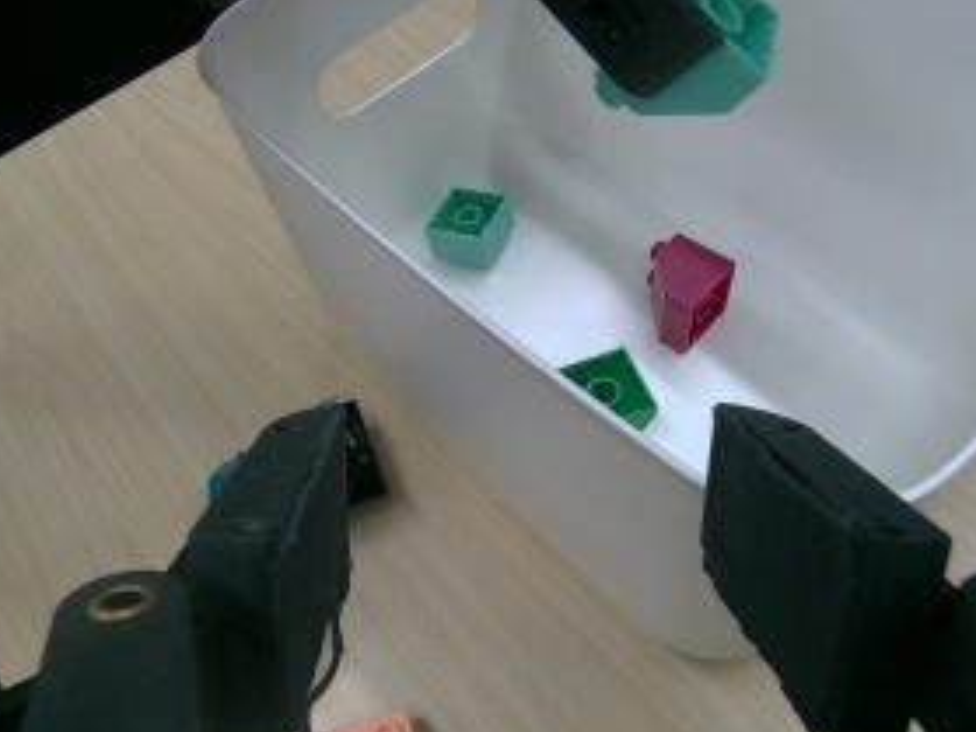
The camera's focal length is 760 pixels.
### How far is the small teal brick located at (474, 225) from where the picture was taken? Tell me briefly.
36.4 centimeters from the camera.

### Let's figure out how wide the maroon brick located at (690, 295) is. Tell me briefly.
Close to 3.3 centimeters.

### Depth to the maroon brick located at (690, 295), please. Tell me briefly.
30.8 centimeters from the camera.

